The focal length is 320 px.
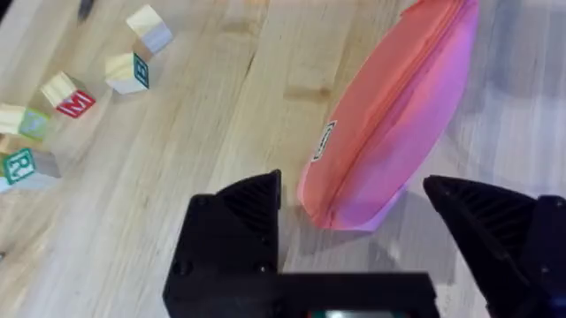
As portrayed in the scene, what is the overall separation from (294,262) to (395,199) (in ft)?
0.347

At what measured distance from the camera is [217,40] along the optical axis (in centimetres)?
35.4

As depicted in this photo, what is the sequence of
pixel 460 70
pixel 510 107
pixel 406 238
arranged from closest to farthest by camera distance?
pixel 460 70
pixel 406 238
pixel 510 107

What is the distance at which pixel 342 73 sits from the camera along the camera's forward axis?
329 millimetres

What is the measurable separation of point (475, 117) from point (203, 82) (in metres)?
0.272

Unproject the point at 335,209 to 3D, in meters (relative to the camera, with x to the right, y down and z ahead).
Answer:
(0.041, 0.035, 0.238)

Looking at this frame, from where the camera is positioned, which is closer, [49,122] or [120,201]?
[120,201]

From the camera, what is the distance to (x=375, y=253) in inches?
11.11

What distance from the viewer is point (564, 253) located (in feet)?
0.360

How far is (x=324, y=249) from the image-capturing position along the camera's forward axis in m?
0.287

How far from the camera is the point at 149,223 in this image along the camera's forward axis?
308mm

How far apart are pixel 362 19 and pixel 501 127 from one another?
174 mm

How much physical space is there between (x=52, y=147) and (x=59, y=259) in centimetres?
11.7

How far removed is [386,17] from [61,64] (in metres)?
0.365

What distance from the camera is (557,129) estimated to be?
11.59 inches

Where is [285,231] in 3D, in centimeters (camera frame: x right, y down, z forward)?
(0.4, 6.3, 29.4)

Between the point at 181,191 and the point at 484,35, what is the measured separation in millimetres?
340

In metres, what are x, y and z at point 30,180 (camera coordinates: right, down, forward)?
(-0.239, 0.017, 0.309)

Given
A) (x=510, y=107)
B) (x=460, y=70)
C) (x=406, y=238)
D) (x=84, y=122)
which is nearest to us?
(x=460, y=70)

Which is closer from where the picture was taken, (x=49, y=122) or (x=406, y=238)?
(x=406, y=238)

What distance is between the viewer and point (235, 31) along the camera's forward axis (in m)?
0.355

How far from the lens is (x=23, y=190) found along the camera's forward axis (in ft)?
1.088

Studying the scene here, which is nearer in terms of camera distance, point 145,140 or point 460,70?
point 460,70
